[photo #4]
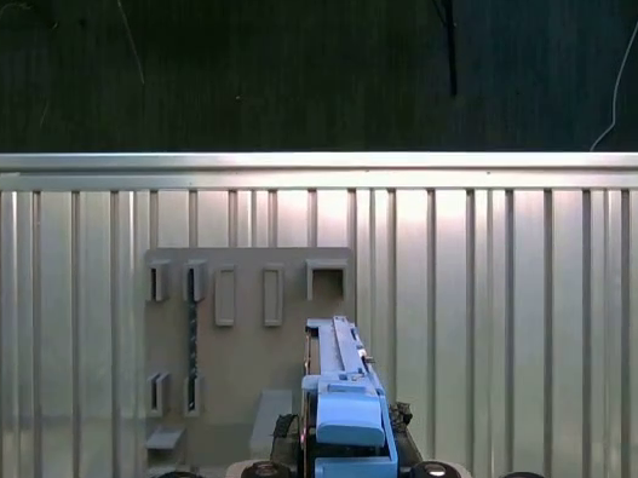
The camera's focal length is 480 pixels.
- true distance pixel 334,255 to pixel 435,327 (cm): 12.5
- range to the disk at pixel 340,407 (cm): 12.9
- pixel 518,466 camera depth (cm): 48.7
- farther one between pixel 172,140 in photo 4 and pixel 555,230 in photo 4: pixel 172,140 in photo 4
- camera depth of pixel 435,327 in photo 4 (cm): 48.2
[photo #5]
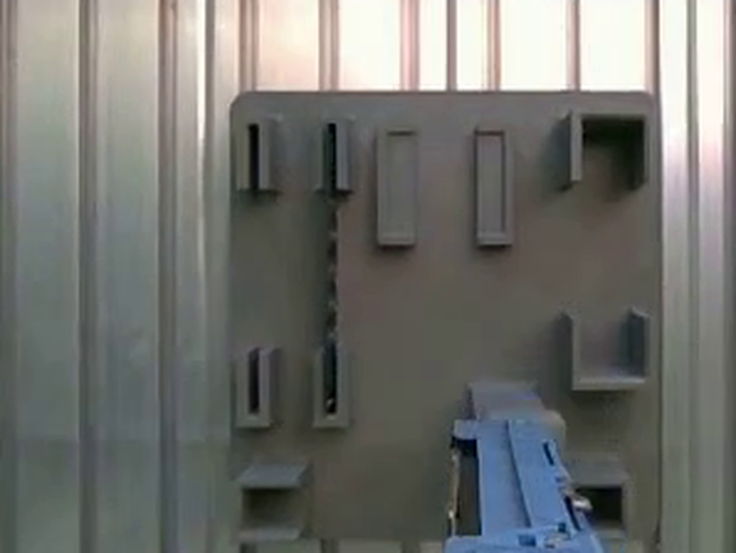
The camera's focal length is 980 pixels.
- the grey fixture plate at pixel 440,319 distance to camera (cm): 46.8
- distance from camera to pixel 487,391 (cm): 45.8
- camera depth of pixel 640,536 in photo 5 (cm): 46.8
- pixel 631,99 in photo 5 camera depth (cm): 45.8
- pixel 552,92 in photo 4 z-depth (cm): 130.3
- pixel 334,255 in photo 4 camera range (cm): 47.0
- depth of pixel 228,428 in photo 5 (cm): 48.7
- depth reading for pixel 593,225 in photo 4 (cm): 48.3
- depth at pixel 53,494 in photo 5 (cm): 49.8
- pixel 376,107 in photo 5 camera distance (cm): 46.9
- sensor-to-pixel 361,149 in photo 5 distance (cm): 46.7
